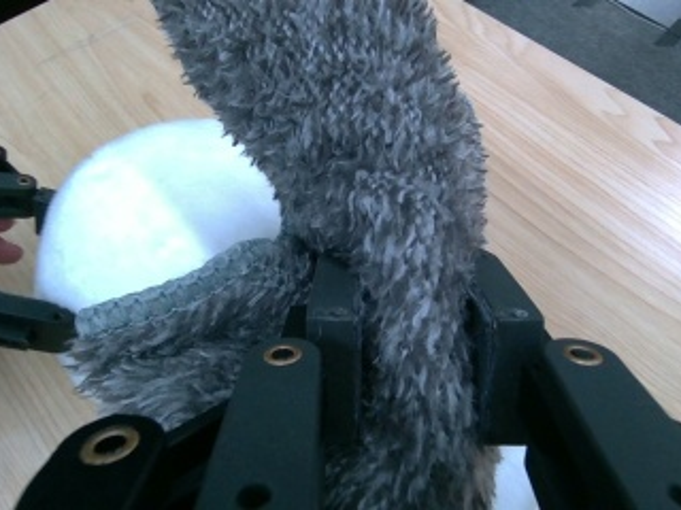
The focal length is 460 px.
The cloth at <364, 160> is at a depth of 3.5 inches.
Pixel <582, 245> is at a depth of 10.6 inches.
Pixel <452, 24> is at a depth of 14.4 inches.
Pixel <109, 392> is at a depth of 3.8 inches.
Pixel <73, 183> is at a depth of 7.5 inches.
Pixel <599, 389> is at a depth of 2.4 inches.
